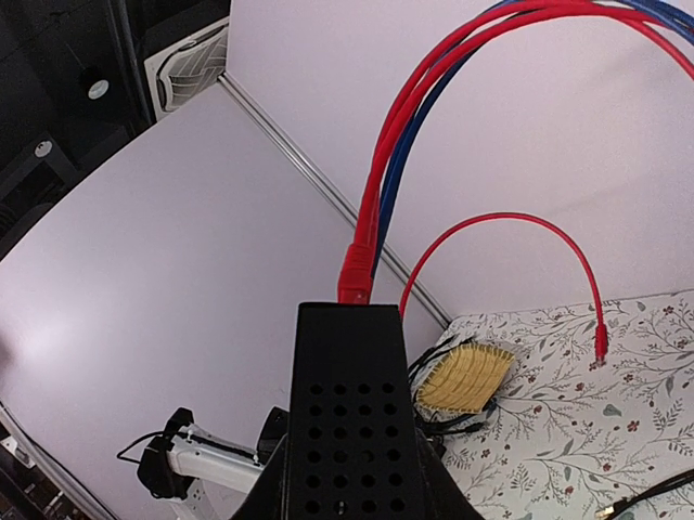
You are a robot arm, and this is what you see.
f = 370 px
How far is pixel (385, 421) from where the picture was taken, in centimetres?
6.9 cm
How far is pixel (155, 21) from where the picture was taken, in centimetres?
223.5 cm
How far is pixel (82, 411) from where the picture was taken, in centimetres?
66.9 cm
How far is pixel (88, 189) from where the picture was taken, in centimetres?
75.3 cm
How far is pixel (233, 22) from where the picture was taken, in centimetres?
72.0 cm
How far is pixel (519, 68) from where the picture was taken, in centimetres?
39.7 cm
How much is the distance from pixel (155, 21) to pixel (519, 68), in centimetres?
302.1 cm
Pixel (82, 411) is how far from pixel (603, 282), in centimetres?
112.0 cm
